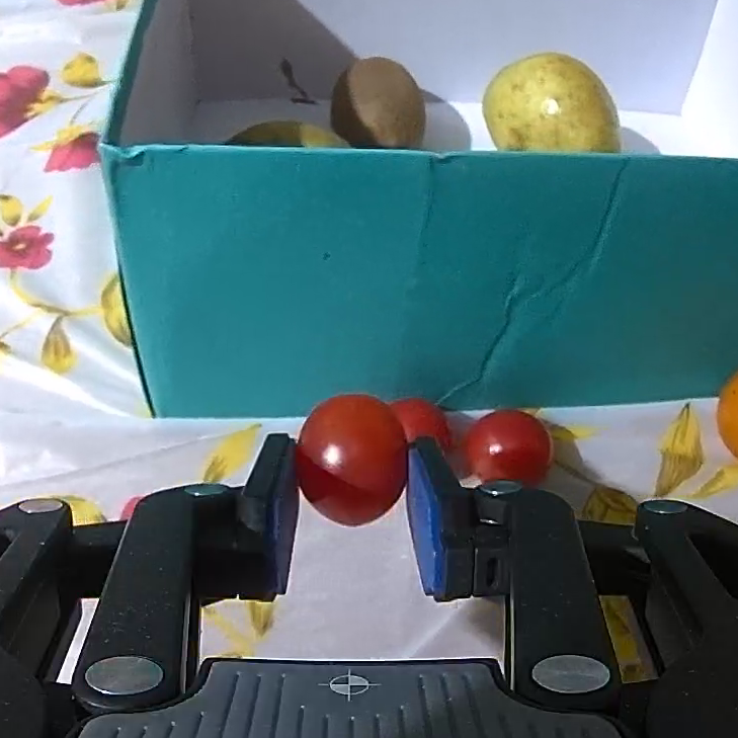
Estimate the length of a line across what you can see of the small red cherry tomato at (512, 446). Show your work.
True size ≈ 2.7 cm
Edge pixels: (464, 442), (552, 450)
Apparent size = √((552 - 464)² + (450 - 442)²) = 88 px
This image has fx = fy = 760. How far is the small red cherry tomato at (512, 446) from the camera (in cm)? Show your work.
Depth = focal length × true size / apparent size = 760 × 2.7 / 88 = 23.3 cm
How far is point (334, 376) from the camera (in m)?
0.224
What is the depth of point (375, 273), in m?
0.194
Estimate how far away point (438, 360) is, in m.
0.222
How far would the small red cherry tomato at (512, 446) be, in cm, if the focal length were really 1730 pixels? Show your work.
Depth = focal length × true size / apparent size = 1730 × 2.7 / 88 = 53.1 cm
